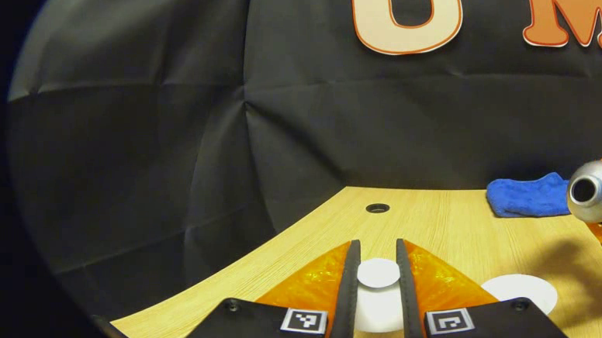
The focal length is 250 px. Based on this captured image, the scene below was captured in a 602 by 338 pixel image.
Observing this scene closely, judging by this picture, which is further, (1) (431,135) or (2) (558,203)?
(1) (431,135)

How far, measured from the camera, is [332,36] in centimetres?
54.4

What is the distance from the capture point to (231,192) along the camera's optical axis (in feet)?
2.18

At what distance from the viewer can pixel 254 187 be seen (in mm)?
746

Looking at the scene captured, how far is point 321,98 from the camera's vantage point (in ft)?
2.01

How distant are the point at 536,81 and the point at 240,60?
77.1 centimetres

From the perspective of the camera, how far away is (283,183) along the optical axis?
74.8 cm

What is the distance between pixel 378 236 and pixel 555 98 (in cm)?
51.8

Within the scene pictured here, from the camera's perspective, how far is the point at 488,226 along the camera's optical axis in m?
0.35

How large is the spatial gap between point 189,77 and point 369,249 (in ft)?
1.84

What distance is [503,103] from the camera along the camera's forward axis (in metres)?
0.39

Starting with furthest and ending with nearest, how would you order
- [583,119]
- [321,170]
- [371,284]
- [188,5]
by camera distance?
[321,170] → [188,5] → [583,119] → [371,284]

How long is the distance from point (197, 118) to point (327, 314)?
1.907 feet

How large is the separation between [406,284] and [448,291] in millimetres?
19

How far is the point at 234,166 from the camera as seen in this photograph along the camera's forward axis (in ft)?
2.21

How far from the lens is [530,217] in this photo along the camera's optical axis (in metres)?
0.33

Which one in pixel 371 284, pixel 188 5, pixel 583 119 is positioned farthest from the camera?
pixel 188 5

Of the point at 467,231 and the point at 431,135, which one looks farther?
the point at 431,135

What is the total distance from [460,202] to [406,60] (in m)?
0.40

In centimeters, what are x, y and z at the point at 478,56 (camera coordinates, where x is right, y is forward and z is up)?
(36.9, 38.0, 27.4)

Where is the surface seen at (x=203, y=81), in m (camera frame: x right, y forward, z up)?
(-0.257, 0.554, 0.231)

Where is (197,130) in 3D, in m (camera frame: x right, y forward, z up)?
(-0.256, 0.562, 0.094)

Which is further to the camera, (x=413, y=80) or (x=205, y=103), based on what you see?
(x=205, y=103)
